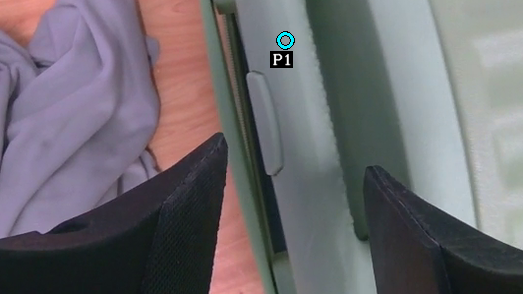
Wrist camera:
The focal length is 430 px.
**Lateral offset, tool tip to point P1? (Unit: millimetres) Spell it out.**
Left by four millimetres

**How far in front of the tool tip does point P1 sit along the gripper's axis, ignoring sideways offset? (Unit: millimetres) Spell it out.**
Thirty-nine millimetres

